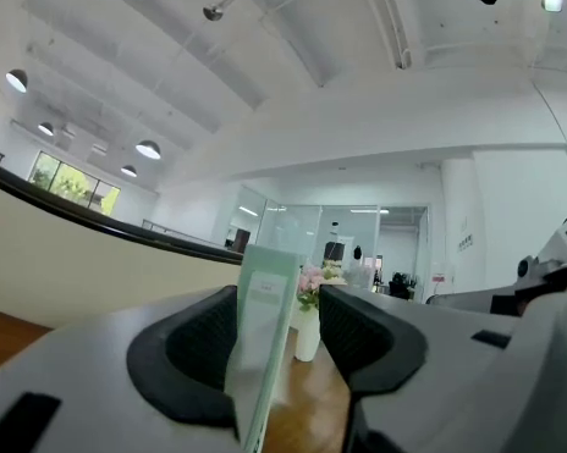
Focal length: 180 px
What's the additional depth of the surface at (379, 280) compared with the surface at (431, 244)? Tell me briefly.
About 2.59 m.
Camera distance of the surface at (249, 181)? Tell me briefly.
Roughly 3.79 m from the viewpoint.
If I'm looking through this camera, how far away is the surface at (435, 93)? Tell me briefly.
It's 1.24 m away.
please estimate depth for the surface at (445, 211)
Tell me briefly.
Looks like 2.49 m.
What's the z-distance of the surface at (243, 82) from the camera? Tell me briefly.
That's 2.51 m.
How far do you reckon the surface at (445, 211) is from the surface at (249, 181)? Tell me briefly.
That's roughly 3.73 m.
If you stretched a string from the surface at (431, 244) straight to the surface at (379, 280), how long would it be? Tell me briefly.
2.92 m or so.
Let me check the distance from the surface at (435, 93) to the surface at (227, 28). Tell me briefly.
Somewhere around 2.70 m.
